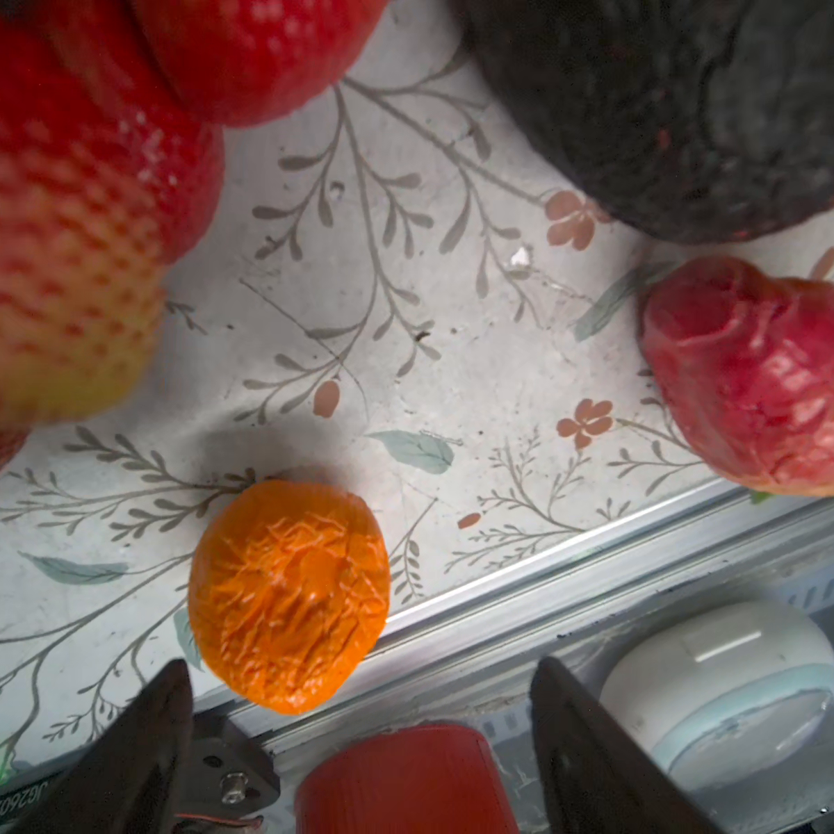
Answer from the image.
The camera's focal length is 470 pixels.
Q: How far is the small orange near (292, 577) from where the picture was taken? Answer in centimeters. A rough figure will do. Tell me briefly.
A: About 11 centimeters from the camera.
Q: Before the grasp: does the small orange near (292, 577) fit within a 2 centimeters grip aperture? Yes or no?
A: No.
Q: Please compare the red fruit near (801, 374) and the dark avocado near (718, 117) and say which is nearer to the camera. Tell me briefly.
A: Closer: the dark avocado
